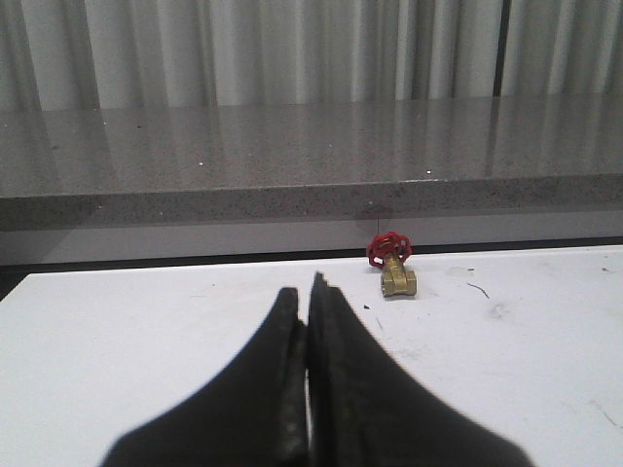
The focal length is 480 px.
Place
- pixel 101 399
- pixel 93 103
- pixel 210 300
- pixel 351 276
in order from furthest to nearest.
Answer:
pixel 93 103 > pixel 351 276 > pixel 210 300 > pixel 101 399

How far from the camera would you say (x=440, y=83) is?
3.400ft

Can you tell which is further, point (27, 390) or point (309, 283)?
point (309, 283)

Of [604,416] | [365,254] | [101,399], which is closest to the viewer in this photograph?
[604,416]

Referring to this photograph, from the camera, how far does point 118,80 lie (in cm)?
105.4

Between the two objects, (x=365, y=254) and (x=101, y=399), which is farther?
(x=365, y=254)

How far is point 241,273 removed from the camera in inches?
21.89

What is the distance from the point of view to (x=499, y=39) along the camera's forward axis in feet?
3.358

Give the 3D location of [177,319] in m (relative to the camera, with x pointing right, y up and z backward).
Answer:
(-0.133, -0.106, -0.472)

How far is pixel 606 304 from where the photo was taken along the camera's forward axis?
0.477m

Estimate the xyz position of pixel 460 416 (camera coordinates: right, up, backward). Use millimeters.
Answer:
(21, -29, -68)

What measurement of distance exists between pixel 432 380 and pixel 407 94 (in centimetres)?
76.3

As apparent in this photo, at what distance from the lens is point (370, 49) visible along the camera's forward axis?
1.000 m

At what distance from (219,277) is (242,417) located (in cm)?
49.6

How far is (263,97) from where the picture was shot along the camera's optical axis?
1084 millimetres

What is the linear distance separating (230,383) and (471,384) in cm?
34.7

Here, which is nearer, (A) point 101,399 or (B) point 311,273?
(A) point 101,399

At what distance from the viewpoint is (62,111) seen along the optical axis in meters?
1.082

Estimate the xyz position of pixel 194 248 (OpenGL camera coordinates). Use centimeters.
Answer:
(-14.4, -4.5, -58.4)

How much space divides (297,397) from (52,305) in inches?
19.95

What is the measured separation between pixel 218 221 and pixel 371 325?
8.86 inches

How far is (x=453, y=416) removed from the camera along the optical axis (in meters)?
0.068

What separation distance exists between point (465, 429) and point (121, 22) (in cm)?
113.2
